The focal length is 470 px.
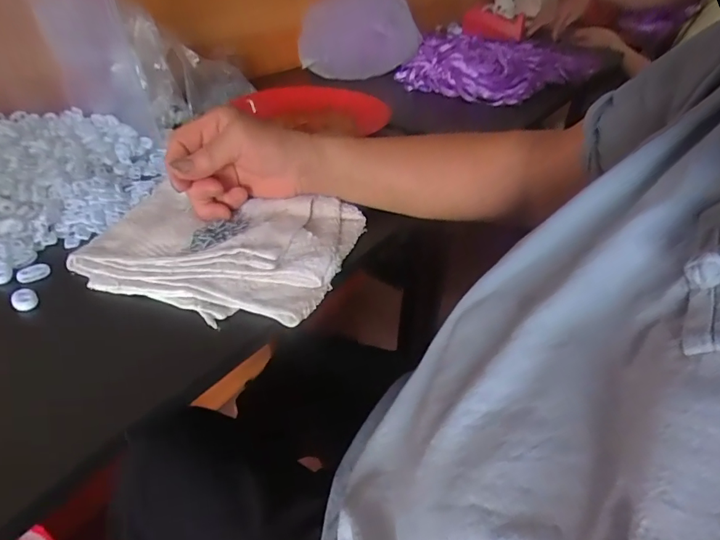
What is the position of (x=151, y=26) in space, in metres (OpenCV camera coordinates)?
(-0.244, -0.286, 0.549)

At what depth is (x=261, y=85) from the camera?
0.869 metres

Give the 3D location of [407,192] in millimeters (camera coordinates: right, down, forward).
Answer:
(44, -73, 440)

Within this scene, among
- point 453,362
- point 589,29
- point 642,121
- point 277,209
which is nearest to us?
point 453,362

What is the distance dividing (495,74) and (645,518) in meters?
0.797

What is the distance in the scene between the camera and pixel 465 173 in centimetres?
43.4

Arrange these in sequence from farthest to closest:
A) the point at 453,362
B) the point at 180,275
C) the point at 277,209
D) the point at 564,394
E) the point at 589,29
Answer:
the point at 589,29
the point at 277,209
the point at 180,275
the point at 453,362
the point at 564,394

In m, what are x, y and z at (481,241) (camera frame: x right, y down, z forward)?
(0.186, -0.044, 0.717)

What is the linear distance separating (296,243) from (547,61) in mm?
713

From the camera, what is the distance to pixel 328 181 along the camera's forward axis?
0.432m

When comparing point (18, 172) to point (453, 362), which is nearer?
point (453, 362)

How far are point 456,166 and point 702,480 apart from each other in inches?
13.66

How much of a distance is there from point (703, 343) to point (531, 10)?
1.766m

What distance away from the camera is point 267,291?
1.178 ft

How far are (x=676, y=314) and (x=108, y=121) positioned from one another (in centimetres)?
61.6

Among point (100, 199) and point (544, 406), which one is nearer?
point (544, 406)

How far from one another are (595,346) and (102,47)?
0.675 meters

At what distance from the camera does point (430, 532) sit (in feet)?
0.598

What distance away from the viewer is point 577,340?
0.646 ft

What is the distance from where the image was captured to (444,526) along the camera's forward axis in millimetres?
178

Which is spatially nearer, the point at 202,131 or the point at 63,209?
the point at 202,131

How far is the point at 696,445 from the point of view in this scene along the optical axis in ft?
0.412

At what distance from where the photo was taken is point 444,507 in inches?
7.23
